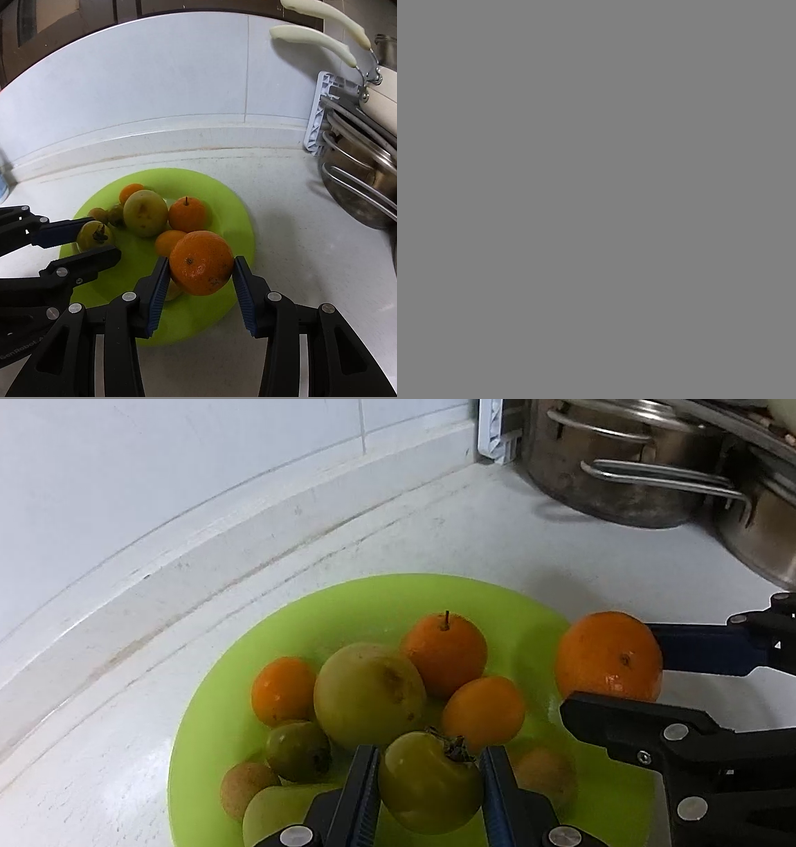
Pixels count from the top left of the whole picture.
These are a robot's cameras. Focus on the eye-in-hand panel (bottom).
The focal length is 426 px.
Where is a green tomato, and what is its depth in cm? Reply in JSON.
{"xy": [430, 780], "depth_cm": 10.2}
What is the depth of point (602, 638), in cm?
13.7
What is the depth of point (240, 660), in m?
0.21
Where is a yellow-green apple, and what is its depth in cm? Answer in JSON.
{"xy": [369, 695], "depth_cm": 15.9}
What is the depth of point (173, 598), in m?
0.25
